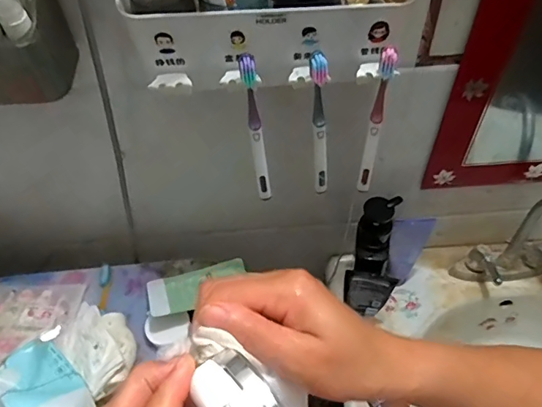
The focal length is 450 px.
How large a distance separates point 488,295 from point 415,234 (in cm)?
20.2

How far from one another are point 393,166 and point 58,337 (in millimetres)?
514

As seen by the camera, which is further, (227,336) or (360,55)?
(360,55)

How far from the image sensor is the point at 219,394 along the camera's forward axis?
0.704 ft

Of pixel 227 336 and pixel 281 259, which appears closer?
pixel 227 336

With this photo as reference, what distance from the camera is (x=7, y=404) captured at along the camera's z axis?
0.489 m

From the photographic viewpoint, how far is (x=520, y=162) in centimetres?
64.4

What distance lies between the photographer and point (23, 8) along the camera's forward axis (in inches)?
14.90

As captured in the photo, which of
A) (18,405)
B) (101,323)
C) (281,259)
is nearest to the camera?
(18,405)

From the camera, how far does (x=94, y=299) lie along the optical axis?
653 mm

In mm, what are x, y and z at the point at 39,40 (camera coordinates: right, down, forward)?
(-198, -140, 402)

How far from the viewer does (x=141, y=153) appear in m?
0.716

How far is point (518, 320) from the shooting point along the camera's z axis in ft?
2.657

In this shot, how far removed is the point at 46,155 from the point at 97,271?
18.5 cm

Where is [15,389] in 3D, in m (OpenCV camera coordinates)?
(-0.276, 0.202, 0.508)

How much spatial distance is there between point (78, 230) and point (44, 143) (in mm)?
150

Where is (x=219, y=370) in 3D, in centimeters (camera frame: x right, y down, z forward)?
(-2.5, 8.2, 22.5)

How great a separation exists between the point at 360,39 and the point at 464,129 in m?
0.262

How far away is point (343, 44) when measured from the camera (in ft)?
1.355

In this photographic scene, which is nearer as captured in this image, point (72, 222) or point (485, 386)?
point (485, 386)

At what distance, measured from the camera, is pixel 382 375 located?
0.253 metres

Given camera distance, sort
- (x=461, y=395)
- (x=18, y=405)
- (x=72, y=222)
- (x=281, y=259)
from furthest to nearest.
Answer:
(x=281, y=259)
(x=72, y=222)
(x=18, y=405)
(x=461, y=395)

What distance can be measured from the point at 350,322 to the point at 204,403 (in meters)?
0.093
